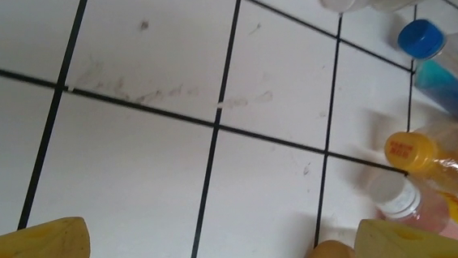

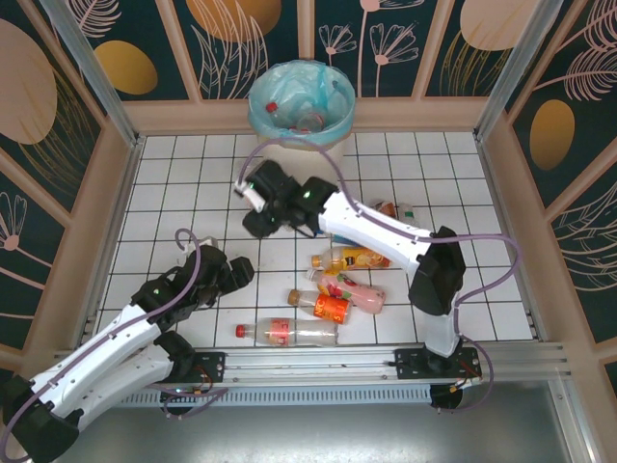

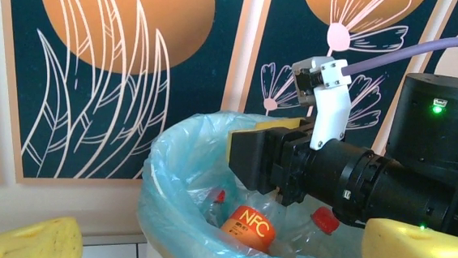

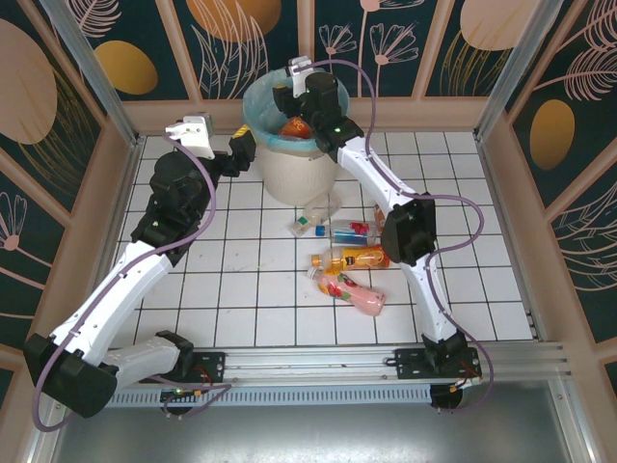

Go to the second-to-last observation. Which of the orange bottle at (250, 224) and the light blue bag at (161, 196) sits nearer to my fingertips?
light blue bag

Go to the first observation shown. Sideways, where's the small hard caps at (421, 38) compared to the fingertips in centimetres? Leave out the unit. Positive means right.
17.1

